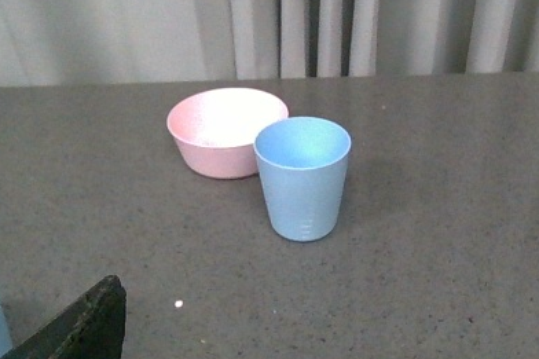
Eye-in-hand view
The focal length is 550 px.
Where is the cup at 301,151 left-right relative to the gripper fingers, and how far? (in centimetres) Return JSON. Count right as positive. Answer: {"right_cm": -1.1}
Robot, how far forward along the tool axis is the cup at 301,151 from your fingertips? (in centimetres) Return JSON. Answer: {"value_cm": 33.6}
